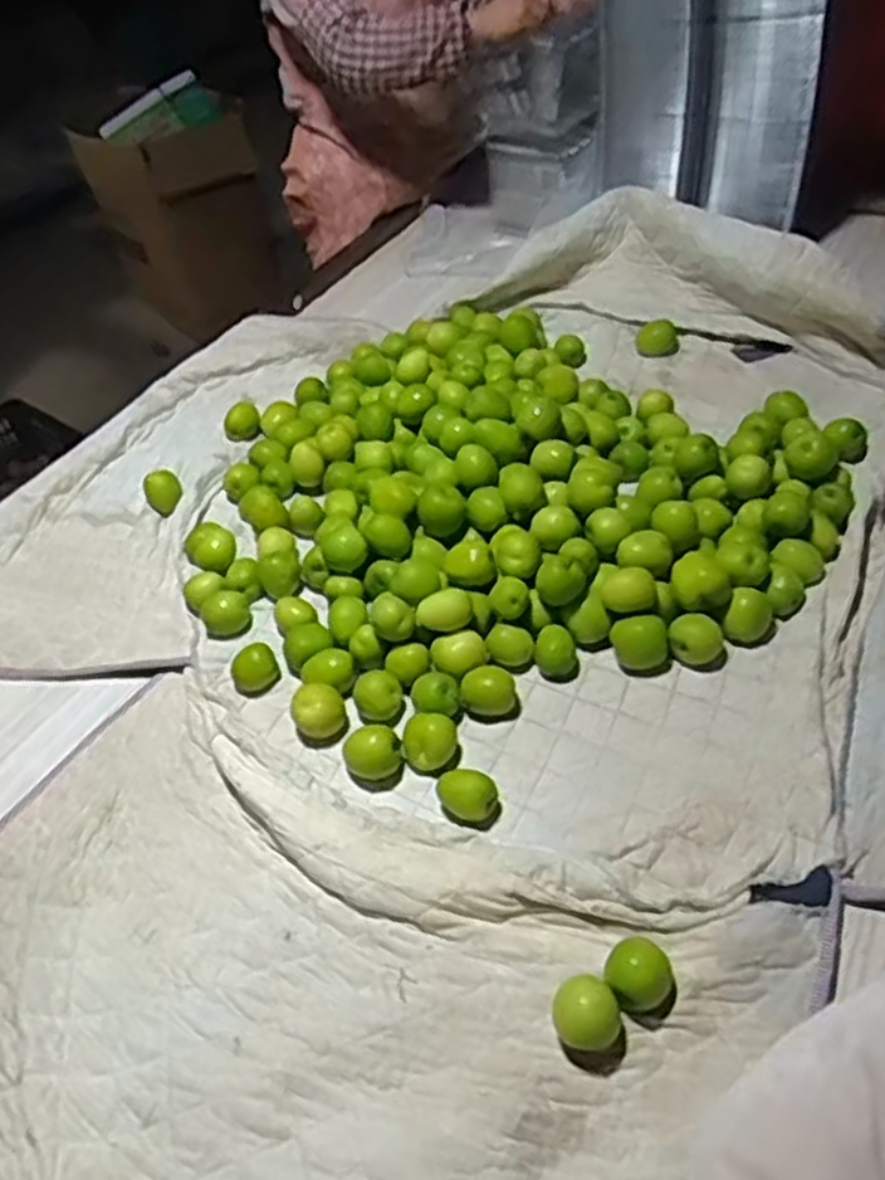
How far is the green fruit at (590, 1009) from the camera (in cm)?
67.6
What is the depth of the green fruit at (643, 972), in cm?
70.2
